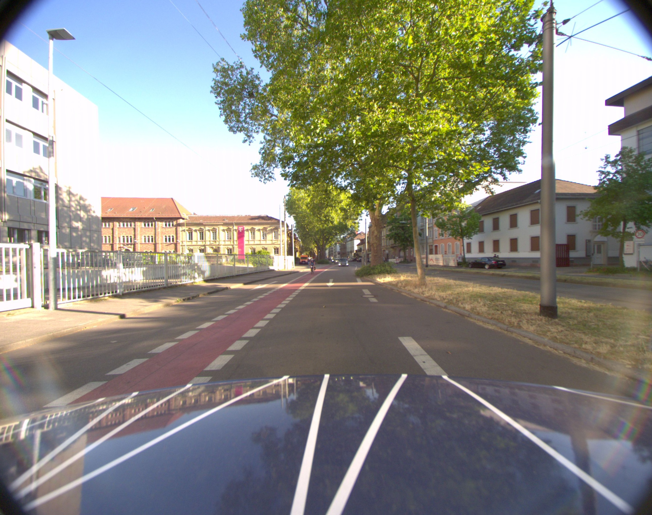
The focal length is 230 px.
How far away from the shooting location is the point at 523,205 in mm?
28431

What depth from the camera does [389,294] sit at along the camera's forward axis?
32.4 feet

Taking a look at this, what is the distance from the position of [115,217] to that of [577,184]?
83500 millimetres

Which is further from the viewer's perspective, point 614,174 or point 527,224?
point 527,224

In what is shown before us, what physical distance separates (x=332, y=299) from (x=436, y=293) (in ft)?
13.0

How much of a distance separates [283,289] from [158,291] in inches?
245

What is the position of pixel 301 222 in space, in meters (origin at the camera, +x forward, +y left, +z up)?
(59.08, 6.63, 9.79)

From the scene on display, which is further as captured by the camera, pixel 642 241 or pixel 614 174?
pixel 614 174

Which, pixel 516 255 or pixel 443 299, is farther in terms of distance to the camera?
pixel 516 255

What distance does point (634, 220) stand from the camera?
51.4 feet

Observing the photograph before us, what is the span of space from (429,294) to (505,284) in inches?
321

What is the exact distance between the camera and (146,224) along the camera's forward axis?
2075 inches

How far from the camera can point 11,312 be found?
6604 mm

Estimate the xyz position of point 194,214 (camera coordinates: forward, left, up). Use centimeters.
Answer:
(5794, 3356, 1146)

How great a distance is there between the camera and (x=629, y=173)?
1669 cm

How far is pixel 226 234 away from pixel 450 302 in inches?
2176

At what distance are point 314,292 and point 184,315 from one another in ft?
18.2

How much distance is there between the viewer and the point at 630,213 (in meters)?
15.6

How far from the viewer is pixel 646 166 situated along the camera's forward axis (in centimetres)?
1555

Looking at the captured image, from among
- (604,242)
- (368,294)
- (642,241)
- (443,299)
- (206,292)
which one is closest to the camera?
(443,299)

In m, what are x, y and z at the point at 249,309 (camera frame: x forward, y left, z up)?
(7.92, 2.68, -1.70)

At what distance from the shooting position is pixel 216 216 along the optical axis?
58.0 meters

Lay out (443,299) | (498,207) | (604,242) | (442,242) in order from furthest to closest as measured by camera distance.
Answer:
(442,242)
(498,207)
(604,242)
(443,299)
